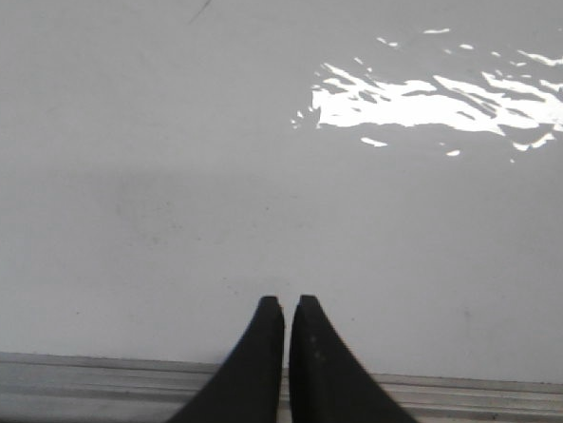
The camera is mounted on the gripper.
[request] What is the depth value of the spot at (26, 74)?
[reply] 18.1 centimetres
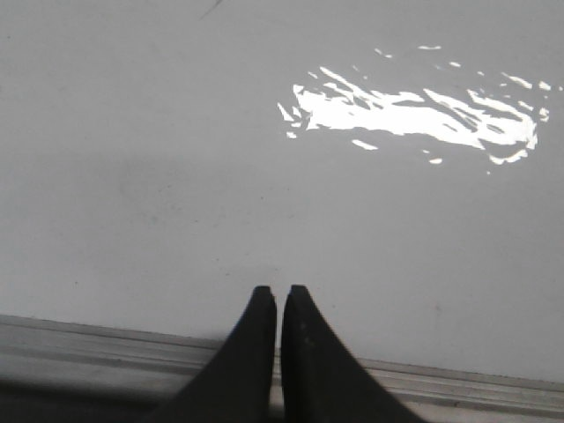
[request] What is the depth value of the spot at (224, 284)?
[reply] 16.2 centimetres
